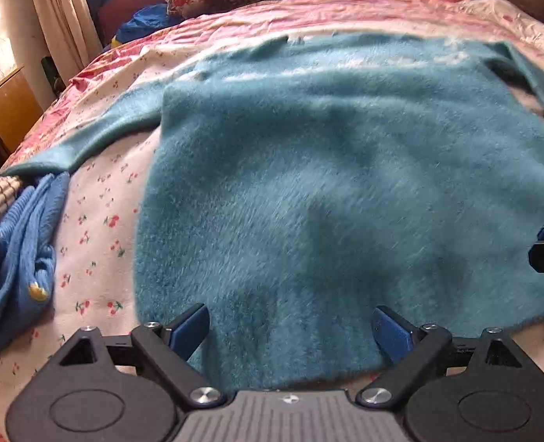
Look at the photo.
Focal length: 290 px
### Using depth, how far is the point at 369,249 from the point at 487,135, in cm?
About 17.8cm

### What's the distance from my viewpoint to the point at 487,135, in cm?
About 20.8cm

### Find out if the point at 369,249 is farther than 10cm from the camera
Yes

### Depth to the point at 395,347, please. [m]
About 0.102m

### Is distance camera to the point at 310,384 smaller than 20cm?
Yes

